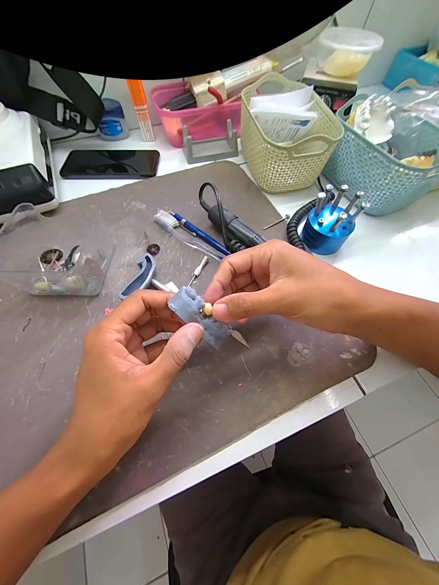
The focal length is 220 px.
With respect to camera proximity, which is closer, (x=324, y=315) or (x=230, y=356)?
(x=324, y=315)

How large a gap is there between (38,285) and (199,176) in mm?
283

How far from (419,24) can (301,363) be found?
83.1cm

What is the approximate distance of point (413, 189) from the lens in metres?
0.283

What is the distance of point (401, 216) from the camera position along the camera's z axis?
33.6 cm

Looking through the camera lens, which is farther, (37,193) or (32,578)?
(32,578)

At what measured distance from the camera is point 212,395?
0.699 ft

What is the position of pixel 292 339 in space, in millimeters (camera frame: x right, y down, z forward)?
(82, 53, 242)

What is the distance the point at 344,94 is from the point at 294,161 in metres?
0.196

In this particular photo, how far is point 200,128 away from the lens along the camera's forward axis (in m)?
0.404

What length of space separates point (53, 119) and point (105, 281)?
0.309m

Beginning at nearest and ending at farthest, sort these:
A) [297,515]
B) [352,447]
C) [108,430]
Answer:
[108,430]
[297,515]
[352,447]

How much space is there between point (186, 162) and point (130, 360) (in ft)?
1.222

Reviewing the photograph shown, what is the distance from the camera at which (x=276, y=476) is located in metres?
0.453

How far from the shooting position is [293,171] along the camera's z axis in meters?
0.316

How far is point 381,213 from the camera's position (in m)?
0.321

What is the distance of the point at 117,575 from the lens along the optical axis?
0.681m

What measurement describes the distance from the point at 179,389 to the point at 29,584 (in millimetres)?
755

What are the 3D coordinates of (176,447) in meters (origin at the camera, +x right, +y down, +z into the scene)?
(-0.038, 0.139, 0.193)

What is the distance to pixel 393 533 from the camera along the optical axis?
0.330 meters

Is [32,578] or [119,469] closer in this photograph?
[119,469]

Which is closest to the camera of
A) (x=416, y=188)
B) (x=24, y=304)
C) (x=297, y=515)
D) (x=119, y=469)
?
(x=119, y=469)

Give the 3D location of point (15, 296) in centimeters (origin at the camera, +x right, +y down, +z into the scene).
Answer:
(-24.7, 0.4, 26.0)
